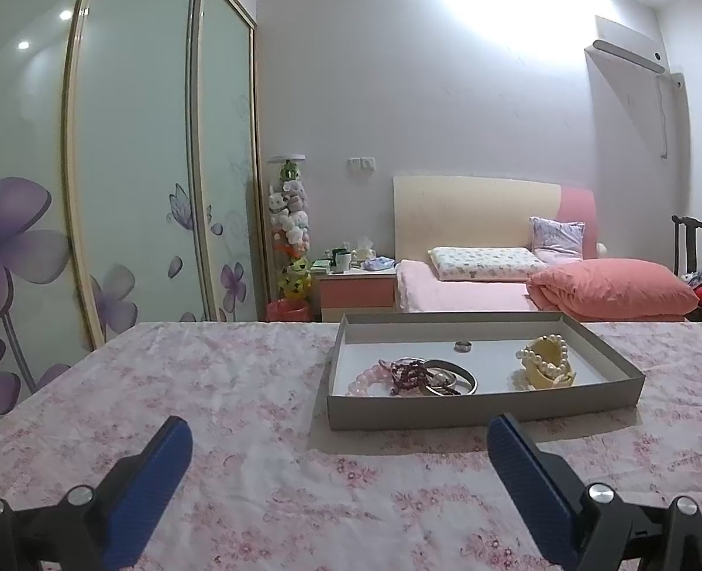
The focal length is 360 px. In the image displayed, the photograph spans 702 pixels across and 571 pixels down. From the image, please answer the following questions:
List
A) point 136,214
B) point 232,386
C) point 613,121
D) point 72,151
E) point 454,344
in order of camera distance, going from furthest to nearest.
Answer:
point 613,121 → point 136,214 → point 72,151 → point 454,344 → point 232,386

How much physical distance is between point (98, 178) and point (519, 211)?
90.28 inches

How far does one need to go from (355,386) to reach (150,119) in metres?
1.307

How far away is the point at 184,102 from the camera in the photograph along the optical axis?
4.401ft

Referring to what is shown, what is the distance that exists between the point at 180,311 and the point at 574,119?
2.771 metres

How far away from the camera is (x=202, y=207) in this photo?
1.510 meters

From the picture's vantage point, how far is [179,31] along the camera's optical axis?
47.05 inches

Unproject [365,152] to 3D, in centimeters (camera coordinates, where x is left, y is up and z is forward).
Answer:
(-9.6, 86.9, 224.1)

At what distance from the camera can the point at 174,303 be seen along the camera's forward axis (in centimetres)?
133.5

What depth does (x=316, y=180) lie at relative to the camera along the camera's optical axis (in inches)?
90.66

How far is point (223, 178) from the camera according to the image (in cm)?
177.2

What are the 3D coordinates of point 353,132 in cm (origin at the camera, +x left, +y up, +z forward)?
(-2.2, 100.8, 221.4)

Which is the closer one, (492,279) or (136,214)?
(136,214)

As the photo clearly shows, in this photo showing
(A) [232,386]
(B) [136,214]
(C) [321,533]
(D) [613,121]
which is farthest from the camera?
(D) [613,121]

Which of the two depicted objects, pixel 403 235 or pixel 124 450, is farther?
pixel 403 235

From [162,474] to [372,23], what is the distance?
8.870 feet

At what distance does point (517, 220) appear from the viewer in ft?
7.171

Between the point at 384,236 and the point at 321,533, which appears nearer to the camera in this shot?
the point at 321,533

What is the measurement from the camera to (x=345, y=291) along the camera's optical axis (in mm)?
2109

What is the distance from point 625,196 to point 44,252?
329.0 centimetres

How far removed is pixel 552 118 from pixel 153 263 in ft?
8.475

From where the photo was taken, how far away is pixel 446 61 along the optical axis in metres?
2.048

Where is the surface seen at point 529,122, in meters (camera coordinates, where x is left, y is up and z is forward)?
(-1.230, 1.155, 2.099)
